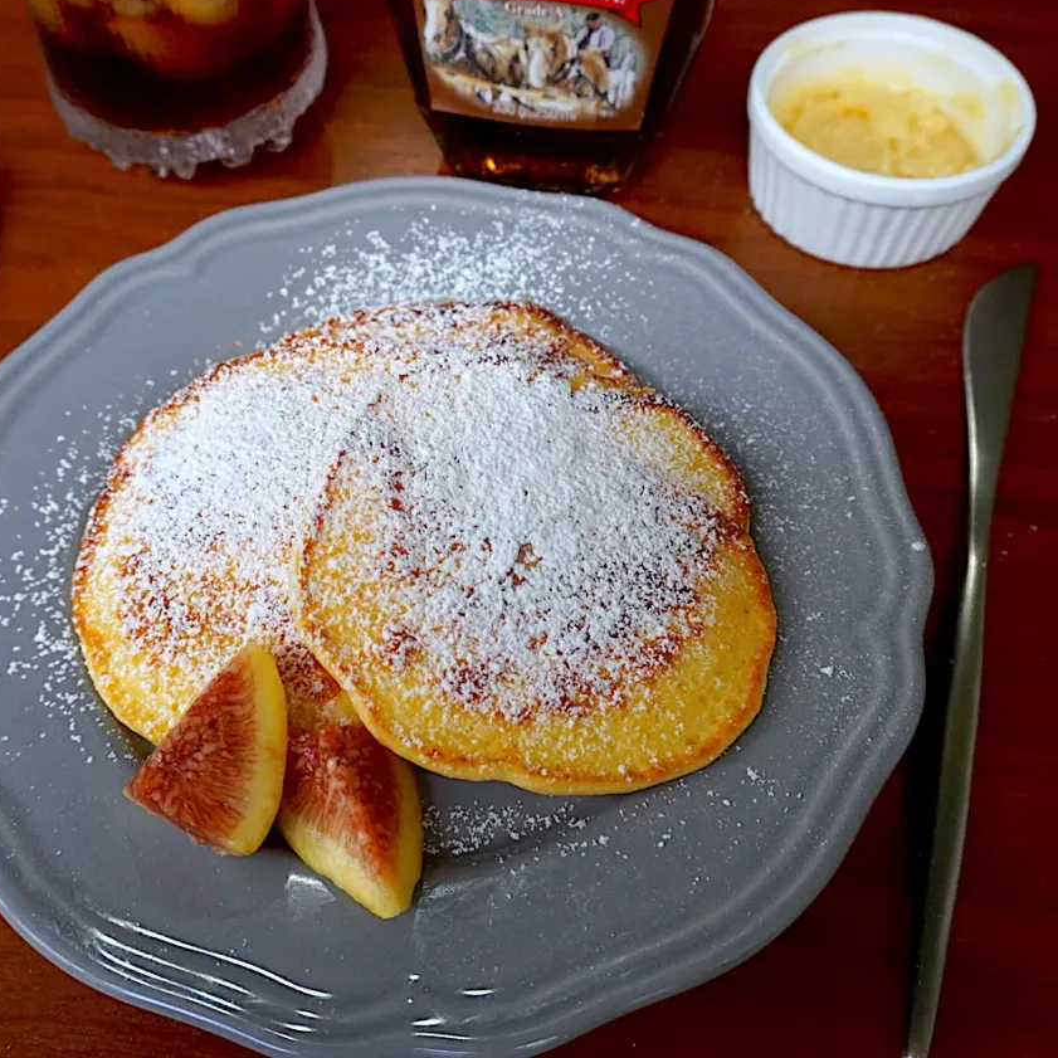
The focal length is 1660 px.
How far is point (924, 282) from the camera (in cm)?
48.8
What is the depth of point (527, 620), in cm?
40.0
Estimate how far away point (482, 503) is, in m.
0.41
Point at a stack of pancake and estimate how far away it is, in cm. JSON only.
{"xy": [435, 554], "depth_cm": 40.6}
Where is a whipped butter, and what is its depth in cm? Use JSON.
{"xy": [876, 125], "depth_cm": 48.4}
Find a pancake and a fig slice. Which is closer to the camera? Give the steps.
Pancake: pixel (254, 498), depth ≈ 41.9 cm
Fig slice: pixel (223, 757), depth ≈ 37.8 cm
Comparison: 37.8 < 41.9
Closer: fig slice
